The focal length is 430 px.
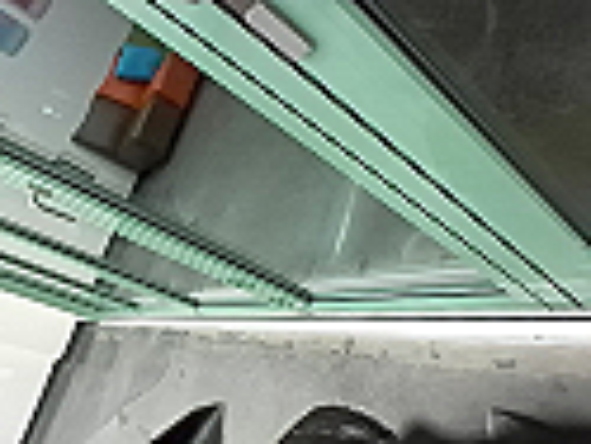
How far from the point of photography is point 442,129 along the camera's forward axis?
1.882ft

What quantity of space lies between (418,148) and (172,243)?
0.870 metres

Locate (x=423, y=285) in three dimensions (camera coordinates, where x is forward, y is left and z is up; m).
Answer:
(1.263, -0.378, -0.189)

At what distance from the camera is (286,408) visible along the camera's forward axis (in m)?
1.600

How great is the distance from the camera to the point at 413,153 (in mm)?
631

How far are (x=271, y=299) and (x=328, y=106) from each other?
1.130 metres

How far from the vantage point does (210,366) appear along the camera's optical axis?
6.954ft

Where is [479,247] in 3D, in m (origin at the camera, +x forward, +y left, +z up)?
(0.831, -0.359, -0.051)

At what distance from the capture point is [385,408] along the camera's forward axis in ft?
4.216

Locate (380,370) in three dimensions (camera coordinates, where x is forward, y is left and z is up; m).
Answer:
(1.352, -0.270, -0.473)

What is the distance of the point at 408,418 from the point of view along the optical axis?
1.218 m

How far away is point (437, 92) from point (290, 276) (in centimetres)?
98.2

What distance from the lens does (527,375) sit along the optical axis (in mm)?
1037

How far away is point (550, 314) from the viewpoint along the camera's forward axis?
3.414ft

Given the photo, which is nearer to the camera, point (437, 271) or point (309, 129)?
point (309, 129)

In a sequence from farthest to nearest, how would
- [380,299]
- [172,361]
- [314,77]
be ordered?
[172,361]
[380,299]
[314,77]

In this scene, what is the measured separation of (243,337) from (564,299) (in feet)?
4.575

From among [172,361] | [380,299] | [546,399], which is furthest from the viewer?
[172,361]

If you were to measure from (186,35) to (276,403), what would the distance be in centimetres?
146.8

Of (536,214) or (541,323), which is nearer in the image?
(536,214)

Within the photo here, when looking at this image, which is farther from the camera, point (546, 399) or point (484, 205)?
point (546, 399)

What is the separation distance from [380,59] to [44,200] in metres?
1.061

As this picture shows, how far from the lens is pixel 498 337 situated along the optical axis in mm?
1122
